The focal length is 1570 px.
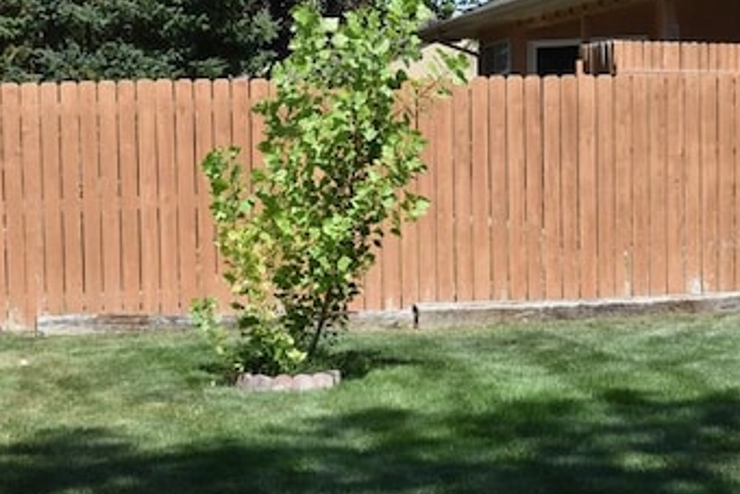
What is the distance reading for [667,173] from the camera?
37.9ft

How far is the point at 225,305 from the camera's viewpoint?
1136 centimetres

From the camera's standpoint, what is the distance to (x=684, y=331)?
10183 millimetres

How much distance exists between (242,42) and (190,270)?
683 centimetres

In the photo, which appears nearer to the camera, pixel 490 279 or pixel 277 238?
pixel 277 238

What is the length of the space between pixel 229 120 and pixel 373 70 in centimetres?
368

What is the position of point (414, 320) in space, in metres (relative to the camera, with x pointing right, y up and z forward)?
(0.32, -0.53, 11.16)

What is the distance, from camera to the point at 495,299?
11.5 meters

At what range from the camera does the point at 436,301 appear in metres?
11.5

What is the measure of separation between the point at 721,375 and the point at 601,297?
3332 millimetres

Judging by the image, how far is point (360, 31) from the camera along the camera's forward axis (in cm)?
767

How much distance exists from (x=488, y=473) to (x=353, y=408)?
61.8 inches

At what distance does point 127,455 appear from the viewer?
6513 mm

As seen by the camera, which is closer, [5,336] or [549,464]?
[549,464]

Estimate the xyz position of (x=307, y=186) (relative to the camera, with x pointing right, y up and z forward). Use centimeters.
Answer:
(-31, 31, 798)

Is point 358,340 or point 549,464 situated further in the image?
point 358,340

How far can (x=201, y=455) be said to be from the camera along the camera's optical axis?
6432 millimetres

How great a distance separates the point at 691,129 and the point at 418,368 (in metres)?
3.82

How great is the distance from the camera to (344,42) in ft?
25.1

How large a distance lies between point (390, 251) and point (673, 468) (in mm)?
5625

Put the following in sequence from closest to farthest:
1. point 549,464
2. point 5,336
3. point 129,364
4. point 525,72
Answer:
point 549,464 < point 129,364 < point 5,336 < point 525,72

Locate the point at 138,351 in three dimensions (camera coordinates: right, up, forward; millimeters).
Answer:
(-1457, -657, 9924)

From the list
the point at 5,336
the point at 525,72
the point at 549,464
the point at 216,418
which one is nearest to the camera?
the point at 549,464
